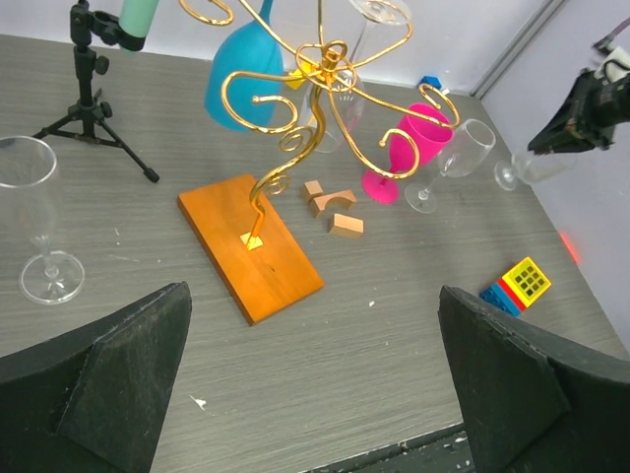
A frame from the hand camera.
1. Which has the lower depth value, the spot at (532, 364) or the spot at (409, 217)?
The spot at (532, 364)
2. What's the camera depth reading for the spot at (306, 378)? Answer in metres. A rough figure will do.
0.55 metres
3. Check the photo: how much farther is the spot at (418, 190) than the spot at (406, 312)? Answer in metres. A rough figure will do.
0.16 metres
4. Length of the straight line joining the spot at (306, 378) and the spot at (409, 217)? Answer in metres. A rough figure will do.
0.36 metres
5. How far is the spot at (381, 152) from where the picture was taken? Answer in metres. A rough figure will do.
0.84 metres
6. Depth estimate for the spot at (474, 203), please. Answer in metres. A rough figure will do.
0.85 metres
